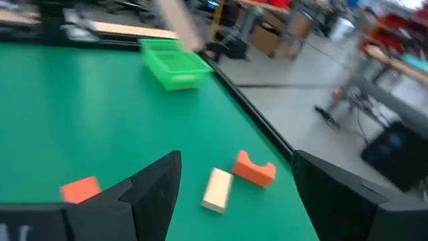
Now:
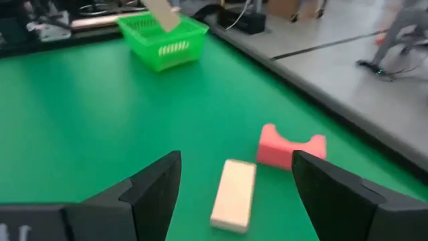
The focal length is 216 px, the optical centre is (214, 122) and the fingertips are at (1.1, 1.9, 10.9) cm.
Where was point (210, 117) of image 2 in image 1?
[203, 136]
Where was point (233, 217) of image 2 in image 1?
[217, 202]
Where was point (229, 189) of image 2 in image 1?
[215, 185]
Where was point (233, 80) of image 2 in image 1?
[221, 111]
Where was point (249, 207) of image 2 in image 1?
[227, 198]
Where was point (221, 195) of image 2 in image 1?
[209, 187]
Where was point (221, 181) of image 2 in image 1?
[210, 179]
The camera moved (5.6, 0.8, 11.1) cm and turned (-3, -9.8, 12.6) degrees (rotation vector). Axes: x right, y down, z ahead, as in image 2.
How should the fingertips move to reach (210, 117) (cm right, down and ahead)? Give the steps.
Match in image 1: (203, 136)
Lens distortion: small
Corrected for the turn = (203, 136) rotated by (3, 9.8, -12.6) degrees = (242, 123)
Disparity in x = 242 - 210 = 32 px
Pixels from centre = 242 - 214 = 28 px
Depth = (focal length * move right - pixels from centre * move ahead) / disparity = (216 * 5.6 - 28 * 11.1) / 32 = (1209.6 - 310.8) / 32 = 898.8 / 32 = 28.1 cm
Right of the camera = (x - centre x) * depth / focal length = (210 - 214) * 28.1 / 216 = -0.5 cm
Down from the camera = (y - centre y) * depth / focal length = (117 - 122) * 28.1 / 216 = -0.7 cm
From the fingertips = (right, down, depth) - fingertips = (-0.5, -0.7, 28.1) - (1.1, 1.9, 10.9) = (-1.6, -2.6, 17.2) cm
Between the fingers? no
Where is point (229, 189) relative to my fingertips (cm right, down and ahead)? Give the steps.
Match in image 1: (215, 185)
Lens distortion: small
Corrected for the turn = (215, 185) rotated by (3, 9.8, -12.6) degrees = (264, 168)
Disparity in x = 264 - 229 = 35 px
Pixels from centre = 264 - 214 = 50 px
Depth = (focal length * move right - pixels from centre * move ahead) / disparity = (216 * 5.6 - 50 * 11.1) / 35 = (1209.6 - 555) / 35 = 654.6 / 35 = 18.7 cm
Right of the camera = (x - centre x) * depth / focal length = (229 - 214) * 18.7 / 216 = 1.3 cm
Down from the camera = (y - centre y) * depth / focal length = (189 - 122) * 18.7 / 216 = 5.8 cm
From the fingertips = (right, down, depth) - fingertips = (1.3, 5.8, 18.7) - (1.1, 1.9, 10.9) = (0.2, 3.9, 7.8) cm
Between the fingers? no
